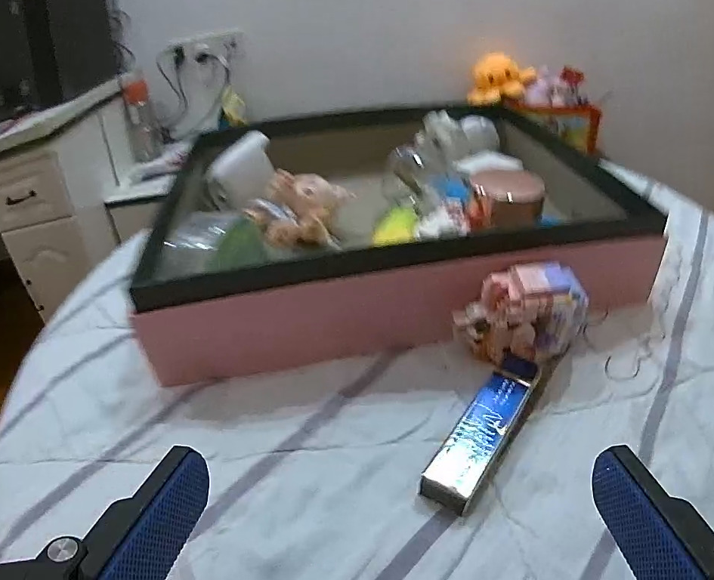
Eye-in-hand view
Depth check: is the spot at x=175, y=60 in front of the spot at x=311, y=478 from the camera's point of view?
No.
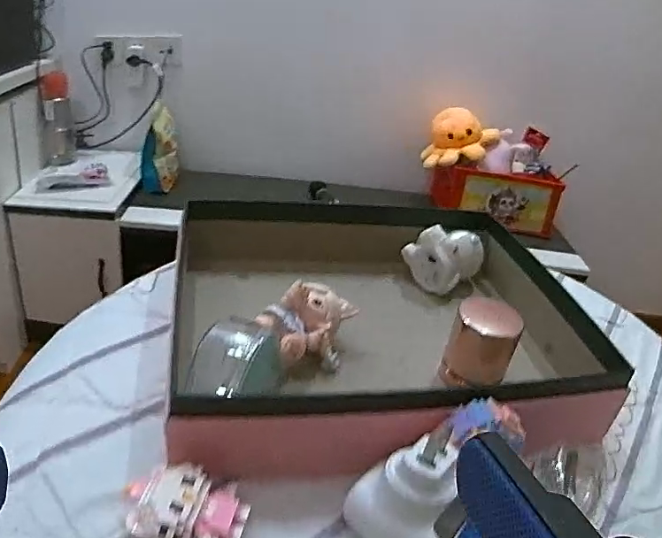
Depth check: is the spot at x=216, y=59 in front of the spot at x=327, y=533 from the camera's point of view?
No.
